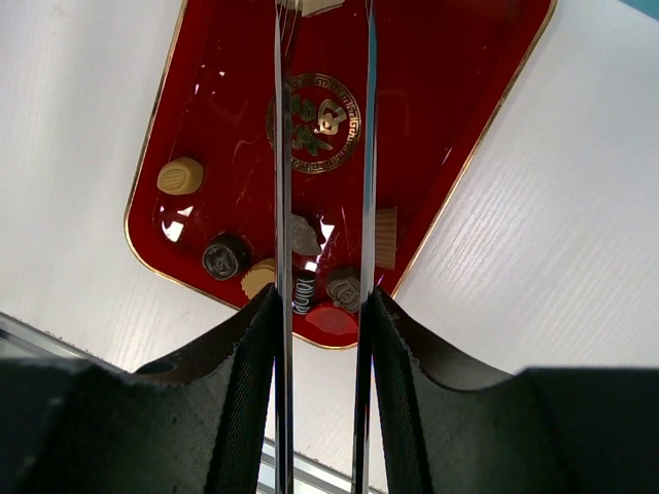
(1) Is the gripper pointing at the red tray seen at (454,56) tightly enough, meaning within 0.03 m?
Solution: Nope
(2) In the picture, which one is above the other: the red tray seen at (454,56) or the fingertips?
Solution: In the picture, the red tray seen at (454,56) is above the fingertips.
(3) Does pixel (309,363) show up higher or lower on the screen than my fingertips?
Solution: Pixel (309,363) is lower in the 2D image.
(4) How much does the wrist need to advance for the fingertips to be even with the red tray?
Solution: The red tray: 0.132 m.
